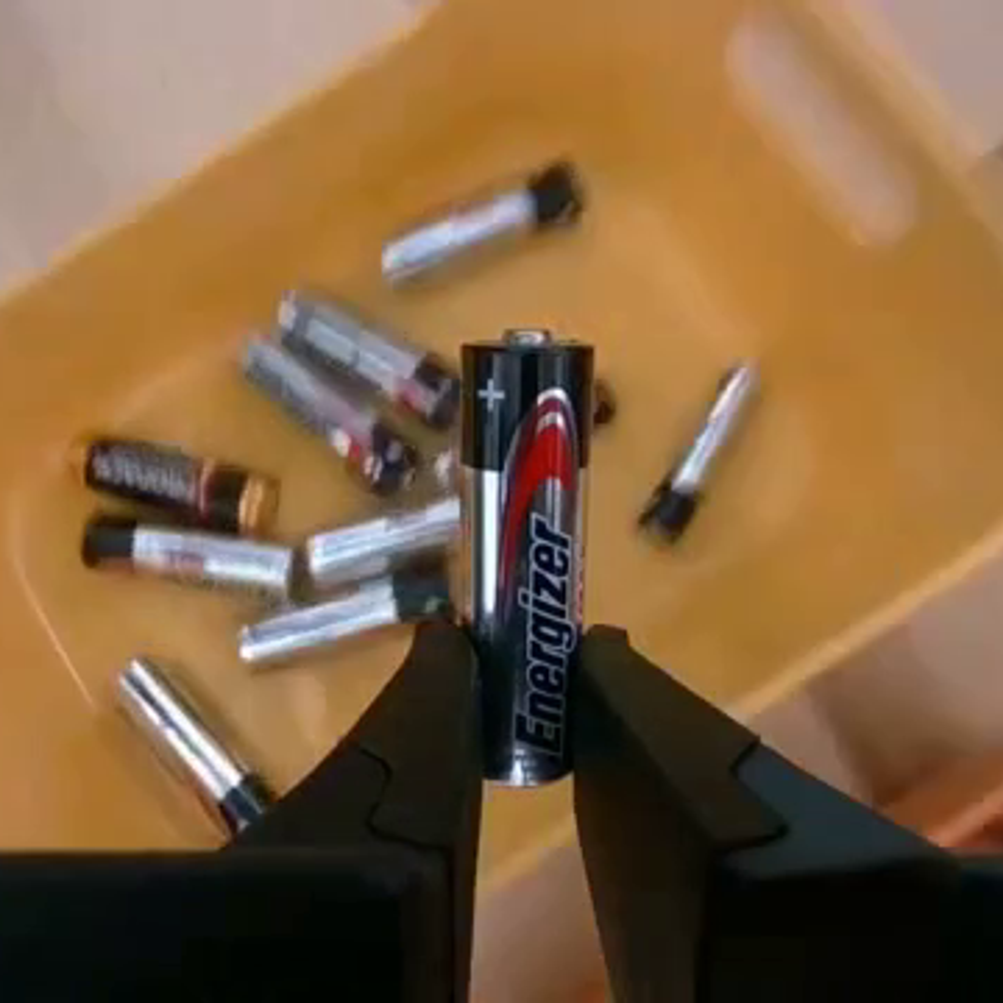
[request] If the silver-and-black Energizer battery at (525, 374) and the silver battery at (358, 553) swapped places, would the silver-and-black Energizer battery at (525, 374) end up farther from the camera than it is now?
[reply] yes
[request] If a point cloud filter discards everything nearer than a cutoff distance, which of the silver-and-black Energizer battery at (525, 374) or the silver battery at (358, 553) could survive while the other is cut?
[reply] the silver battery
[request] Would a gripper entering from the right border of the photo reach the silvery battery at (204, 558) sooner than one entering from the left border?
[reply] no
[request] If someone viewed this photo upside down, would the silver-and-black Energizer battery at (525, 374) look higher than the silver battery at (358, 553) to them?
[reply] no
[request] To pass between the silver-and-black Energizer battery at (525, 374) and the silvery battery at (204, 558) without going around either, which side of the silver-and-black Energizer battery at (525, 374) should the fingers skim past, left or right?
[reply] left
